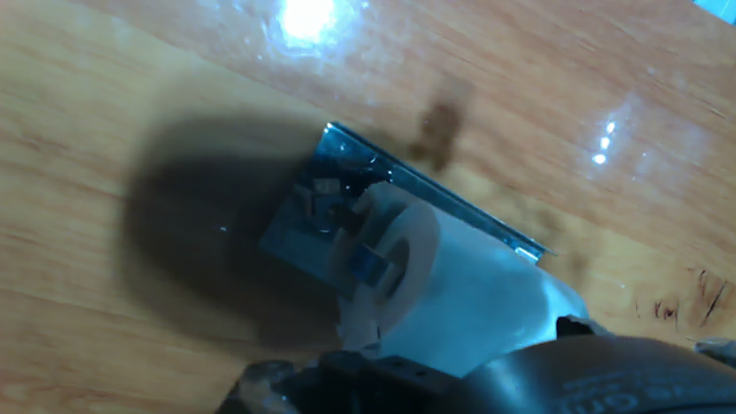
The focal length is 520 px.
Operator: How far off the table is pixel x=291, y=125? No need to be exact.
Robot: Around 0 mm.
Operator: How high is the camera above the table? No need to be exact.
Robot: Around 338 mm.
